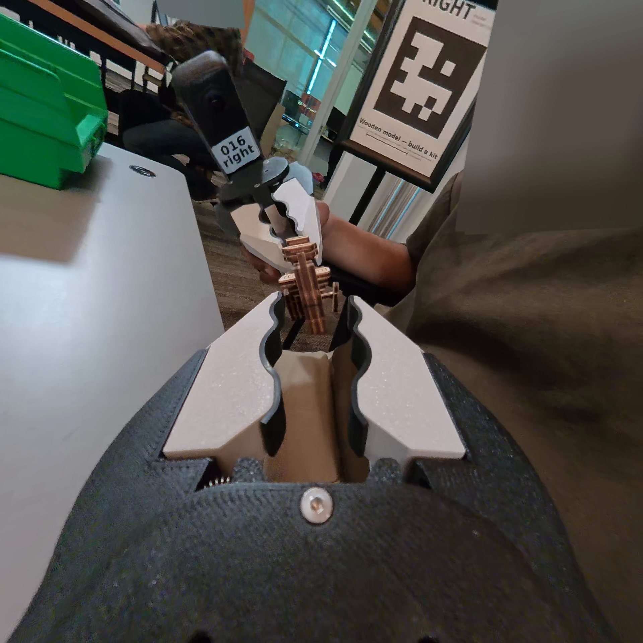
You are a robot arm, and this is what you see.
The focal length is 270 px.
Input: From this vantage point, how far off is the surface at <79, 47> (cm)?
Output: 116.6
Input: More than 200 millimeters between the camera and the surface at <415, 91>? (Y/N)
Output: Y.
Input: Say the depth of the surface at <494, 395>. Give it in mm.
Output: 194
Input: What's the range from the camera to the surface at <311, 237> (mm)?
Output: 185
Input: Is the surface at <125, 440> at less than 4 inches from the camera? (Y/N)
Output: Y.
